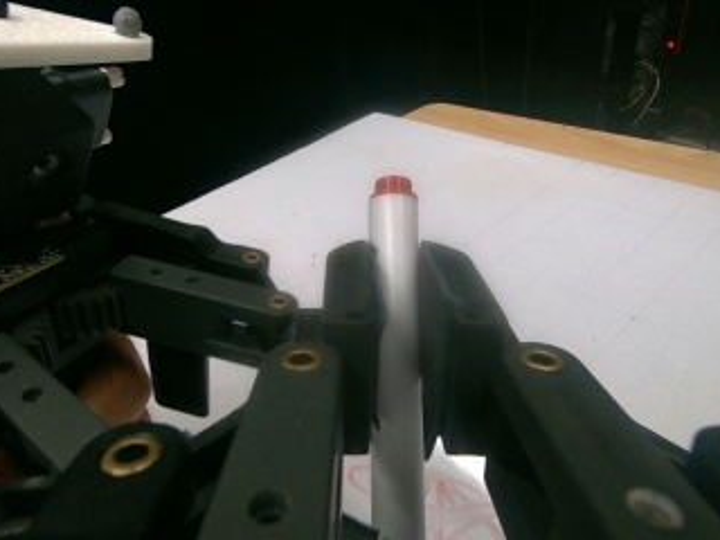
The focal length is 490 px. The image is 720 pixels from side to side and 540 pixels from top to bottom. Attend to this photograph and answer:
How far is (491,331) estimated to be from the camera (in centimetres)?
7.3

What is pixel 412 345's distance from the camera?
0.306 ft

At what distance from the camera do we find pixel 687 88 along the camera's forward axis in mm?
1604

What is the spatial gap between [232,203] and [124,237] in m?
0.335

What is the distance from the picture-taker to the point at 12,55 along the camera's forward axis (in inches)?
3.39

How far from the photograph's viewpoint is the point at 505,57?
1396 millimetres

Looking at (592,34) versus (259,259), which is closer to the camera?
(259,259)

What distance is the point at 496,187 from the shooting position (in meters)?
0.406

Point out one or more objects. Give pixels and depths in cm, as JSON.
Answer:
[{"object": "board", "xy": [446, 487], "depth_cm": 20.8}, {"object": "white marker", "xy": [394, 264], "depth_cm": 9.4}]

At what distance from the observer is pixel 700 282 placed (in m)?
0.281

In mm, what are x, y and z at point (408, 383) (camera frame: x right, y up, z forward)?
(9, -21, 92)

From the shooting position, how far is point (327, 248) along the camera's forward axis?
0.380 m

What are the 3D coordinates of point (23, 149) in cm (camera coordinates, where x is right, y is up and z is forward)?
(-7.0, 2.5, 10.0)

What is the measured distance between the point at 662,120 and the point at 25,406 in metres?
2.049

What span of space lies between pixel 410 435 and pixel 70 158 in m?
0.097

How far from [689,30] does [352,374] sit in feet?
6.410

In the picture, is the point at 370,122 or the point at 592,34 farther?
the point at 592,34

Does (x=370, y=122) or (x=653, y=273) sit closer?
(x=653, y=273)
